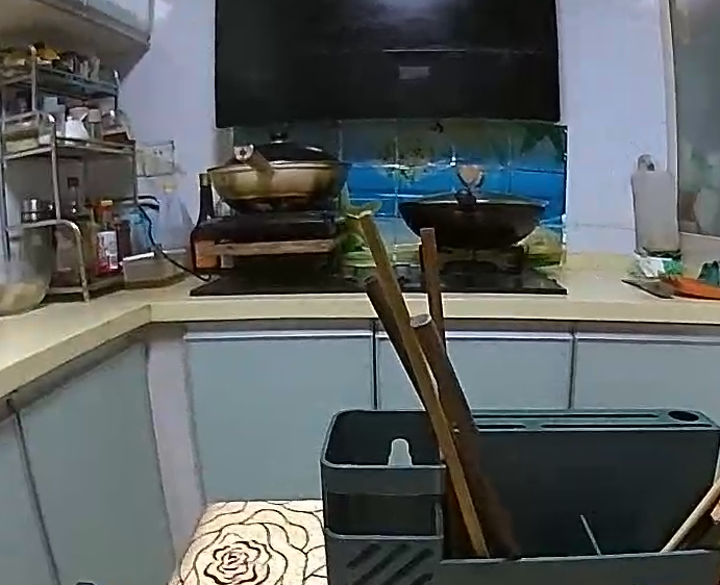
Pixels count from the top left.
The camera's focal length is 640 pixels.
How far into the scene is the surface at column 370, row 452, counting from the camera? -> 0.35 m.
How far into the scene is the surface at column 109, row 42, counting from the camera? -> 1.52 m.
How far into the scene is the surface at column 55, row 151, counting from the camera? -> 1.28 m.
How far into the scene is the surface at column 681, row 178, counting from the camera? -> 1.54 m.
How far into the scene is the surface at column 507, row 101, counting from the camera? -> 1.52 m.
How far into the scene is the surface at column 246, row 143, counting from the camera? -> 1.70 m.
